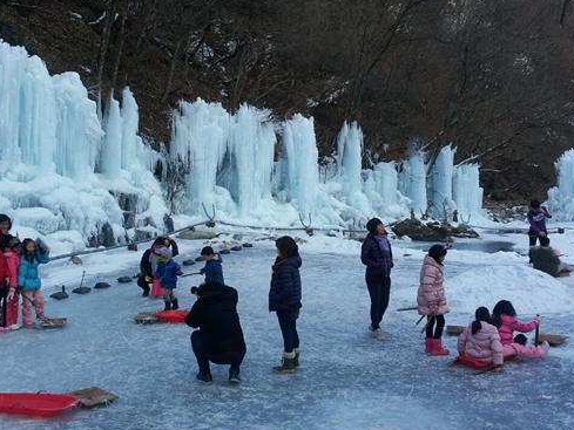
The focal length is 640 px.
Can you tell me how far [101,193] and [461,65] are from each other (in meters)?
22.4

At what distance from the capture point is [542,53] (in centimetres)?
3237

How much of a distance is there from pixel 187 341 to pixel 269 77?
2458 centimetres

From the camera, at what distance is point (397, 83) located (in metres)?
32.2

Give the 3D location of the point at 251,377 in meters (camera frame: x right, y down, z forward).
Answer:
(-0.32, 1.45, 5.77)

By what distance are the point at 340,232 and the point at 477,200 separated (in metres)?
13.7

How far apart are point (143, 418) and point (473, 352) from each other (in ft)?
10.4

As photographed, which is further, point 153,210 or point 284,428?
point 153,210

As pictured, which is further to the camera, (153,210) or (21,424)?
(153,210)

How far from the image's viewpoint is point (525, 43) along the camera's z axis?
3128 centimetres

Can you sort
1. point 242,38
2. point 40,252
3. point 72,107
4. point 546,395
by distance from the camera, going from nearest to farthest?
point 546,395 < point 40,252 < point 72,107 < point 242,38

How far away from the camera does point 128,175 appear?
16890 millimetres

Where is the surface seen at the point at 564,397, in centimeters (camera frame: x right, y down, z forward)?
(224, 148, 536)

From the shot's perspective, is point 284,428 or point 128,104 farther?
point 128,104

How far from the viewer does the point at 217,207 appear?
64.8 feet

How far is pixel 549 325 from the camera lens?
26.5 ft

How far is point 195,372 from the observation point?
19.3 ft

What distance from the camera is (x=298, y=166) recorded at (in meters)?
22.7

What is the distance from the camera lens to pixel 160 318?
25.8 ft

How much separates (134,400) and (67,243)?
8.09 m

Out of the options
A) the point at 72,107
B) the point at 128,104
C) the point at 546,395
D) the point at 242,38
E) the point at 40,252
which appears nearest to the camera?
the point at 546,395

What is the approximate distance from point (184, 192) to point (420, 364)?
46.7 ft

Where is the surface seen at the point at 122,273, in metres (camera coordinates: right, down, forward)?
(-2.92, 1.04, 11.35)
